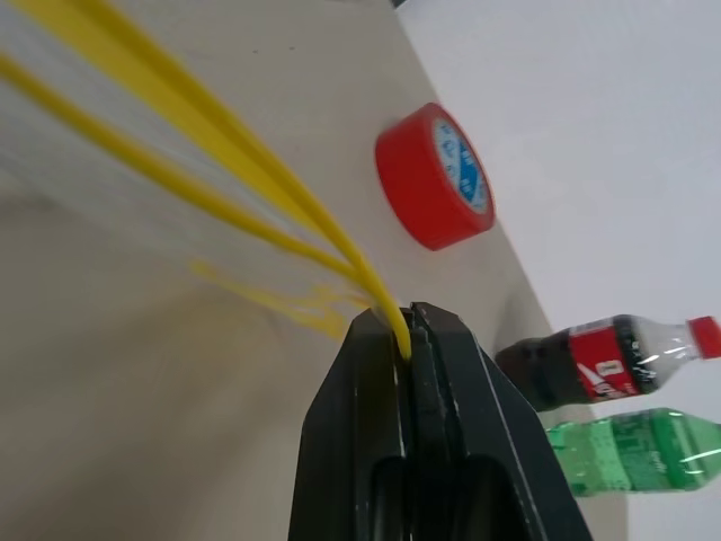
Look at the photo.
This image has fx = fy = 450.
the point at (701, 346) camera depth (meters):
0.300
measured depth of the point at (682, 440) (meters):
0.314
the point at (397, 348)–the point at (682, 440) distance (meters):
0.351
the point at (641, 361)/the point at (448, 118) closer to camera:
point at (641, 361)
